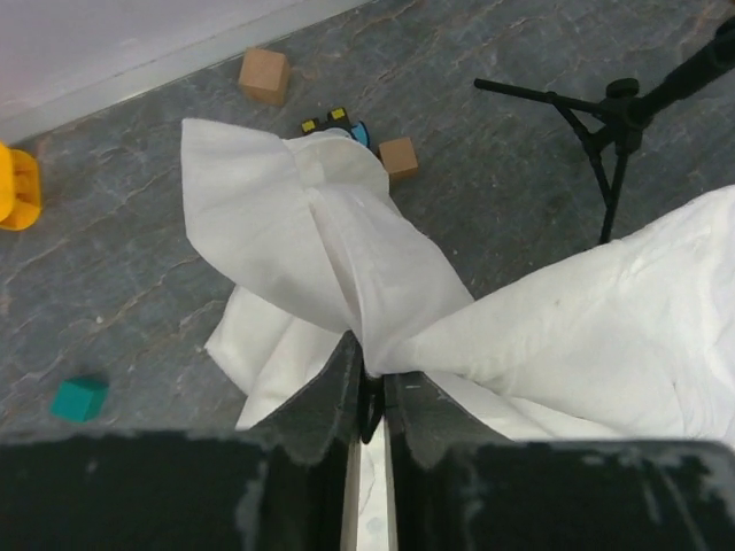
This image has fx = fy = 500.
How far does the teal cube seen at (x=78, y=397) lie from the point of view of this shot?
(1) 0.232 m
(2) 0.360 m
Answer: 2
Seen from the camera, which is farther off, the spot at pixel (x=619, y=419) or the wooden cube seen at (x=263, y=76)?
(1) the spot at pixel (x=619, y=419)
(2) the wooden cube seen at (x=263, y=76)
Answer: 2
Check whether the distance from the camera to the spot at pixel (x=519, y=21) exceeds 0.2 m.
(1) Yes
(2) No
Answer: 1
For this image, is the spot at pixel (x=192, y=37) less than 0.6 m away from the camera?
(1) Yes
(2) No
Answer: 1
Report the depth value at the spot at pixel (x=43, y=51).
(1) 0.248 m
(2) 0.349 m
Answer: 2
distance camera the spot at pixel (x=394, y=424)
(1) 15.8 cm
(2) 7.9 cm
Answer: 2
